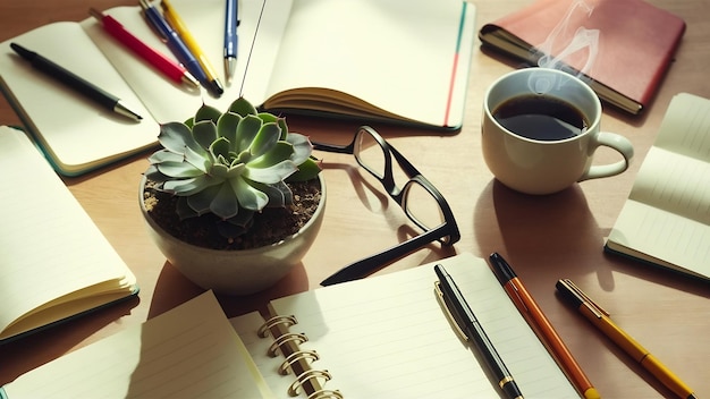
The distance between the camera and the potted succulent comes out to 79.3 cm.
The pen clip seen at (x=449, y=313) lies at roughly 84.0 cm from the camera.
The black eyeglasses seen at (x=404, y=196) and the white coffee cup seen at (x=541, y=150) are 11.2 cm apart.
